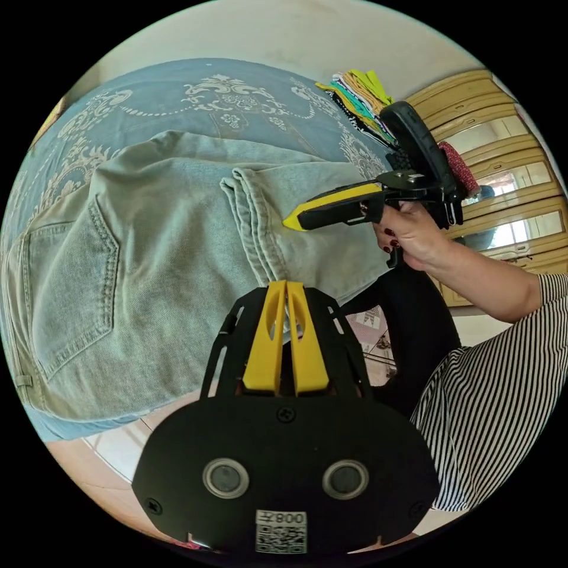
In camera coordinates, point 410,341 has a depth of 0.465 m.
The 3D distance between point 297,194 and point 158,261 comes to 0.299 m.
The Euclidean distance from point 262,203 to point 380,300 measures 0.606 m.
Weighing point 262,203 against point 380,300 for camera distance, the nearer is point 262,203.
